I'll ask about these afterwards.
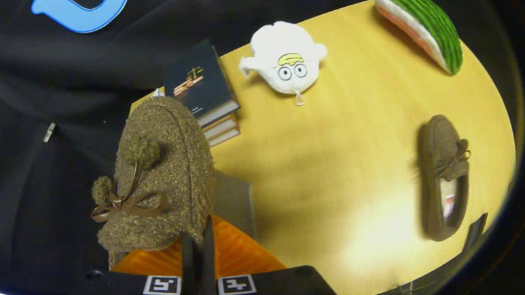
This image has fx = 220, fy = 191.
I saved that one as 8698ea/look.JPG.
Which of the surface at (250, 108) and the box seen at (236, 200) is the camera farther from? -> the surface at (250, 108)
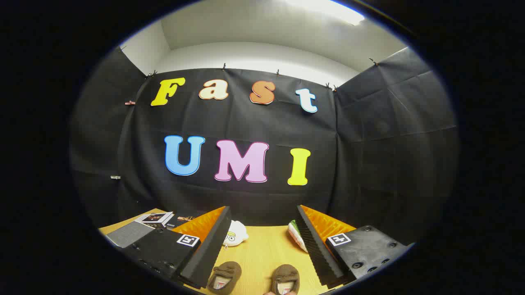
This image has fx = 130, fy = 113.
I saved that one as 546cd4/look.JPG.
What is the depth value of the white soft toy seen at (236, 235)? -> 0.497 m
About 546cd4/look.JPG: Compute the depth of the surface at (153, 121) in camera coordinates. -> 0.803 m
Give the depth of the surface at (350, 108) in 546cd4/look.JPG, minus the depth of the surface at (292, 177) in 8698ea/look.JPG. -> 0.562 m
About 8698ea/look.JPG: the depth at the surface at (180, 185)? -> 0.123 m
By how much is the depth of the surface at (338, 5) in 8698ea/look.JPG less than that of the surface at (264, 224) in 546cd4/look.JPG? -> 0.233 m
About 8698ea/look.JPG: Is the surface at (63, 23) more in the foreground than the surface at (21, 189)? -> yes
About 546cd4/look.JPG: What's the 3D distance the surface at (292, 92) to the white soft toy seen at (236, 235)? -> 1.257 m
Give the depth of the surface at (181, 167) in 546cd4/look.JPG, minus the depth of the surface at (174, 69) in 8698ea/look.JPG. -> 0.264 m
